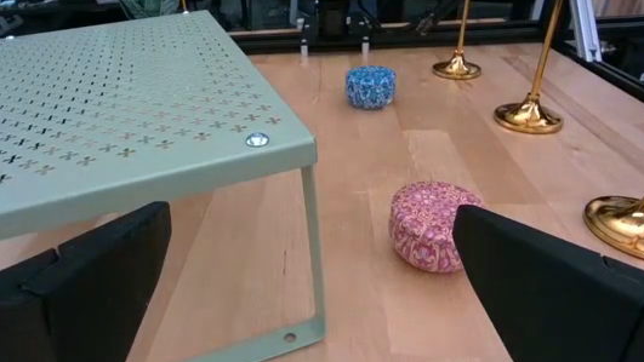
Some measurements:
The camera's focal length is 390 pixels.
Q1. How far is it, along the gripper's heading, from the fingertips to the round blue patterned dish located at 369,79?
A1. The round blue patterned dish located at 369,79: 39.3cm.

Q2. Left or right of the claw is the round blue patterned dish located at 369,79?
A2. Right, no doubt.

